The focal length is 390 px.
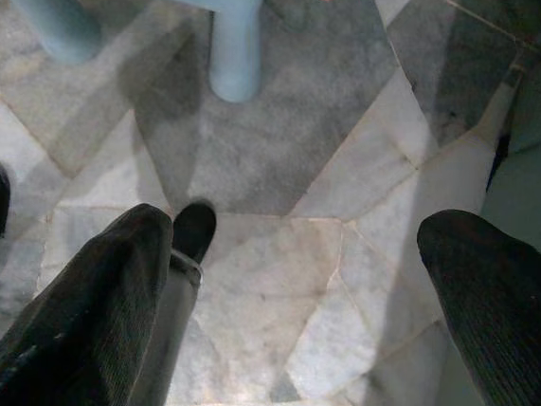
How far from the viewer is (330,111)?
0.65 meters

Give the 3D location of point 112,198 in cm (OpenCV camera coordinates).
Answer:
(-25.3, -0.6, 60.4)

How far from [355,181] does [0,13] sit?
617 millimetres

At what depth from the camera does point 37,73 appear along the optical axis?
581 millimetres

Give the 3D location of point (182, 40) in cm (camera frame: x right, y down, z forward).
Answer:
(-14.4, -26.4, 61.4)

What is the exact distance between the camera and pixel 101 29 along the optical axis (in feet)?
1.94

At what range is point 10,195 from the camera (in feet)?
1.91

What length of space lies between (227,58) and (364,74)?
249 mm

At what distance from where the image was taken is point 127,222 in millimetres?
86

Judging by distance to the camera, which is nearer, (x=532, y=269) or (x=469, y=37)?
(x=532, y=269)

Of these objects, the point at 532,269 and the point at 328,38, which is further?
the point at 328,38

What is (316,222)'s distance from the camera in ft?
2.12

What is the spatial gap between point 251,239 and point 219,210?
72 mm

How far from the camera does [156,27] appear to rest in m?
0.61

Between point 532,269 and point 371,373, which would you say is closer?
point 532,269

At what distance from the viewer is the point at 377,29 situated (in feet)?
2.18

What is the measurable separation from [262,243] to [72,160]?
0.33 meters

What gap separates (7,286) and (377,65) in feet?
2.30

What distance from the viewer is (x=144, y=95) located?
0.61 metres

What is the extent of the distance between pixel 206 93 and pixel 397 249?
419 millimetres

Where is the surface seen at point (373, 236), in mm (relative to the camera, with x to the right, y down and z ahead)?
(177, 58, 660)
